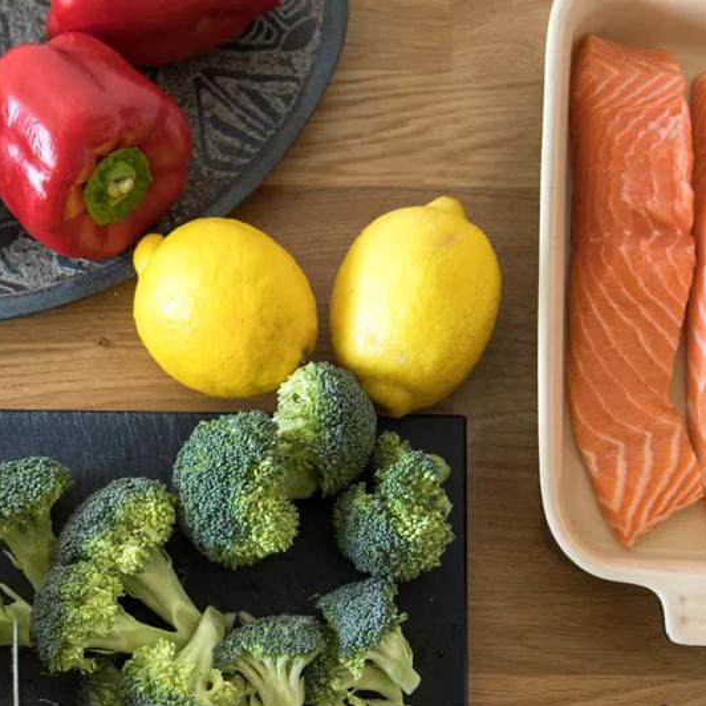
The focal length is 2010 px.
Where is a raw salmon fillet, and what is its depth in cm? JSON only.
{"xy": [629, 282], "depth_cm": 81.5}
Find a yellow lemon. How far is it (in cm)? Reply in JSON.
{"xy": [416, 304], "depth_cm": 76.9}
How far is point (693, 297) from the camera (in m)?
0.827
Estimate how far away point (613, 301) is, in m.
0.815
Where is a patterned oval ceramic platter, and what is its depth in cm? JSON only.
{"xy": [12, 11], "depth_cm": 86.0}
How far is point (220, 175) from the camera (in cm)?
83.5
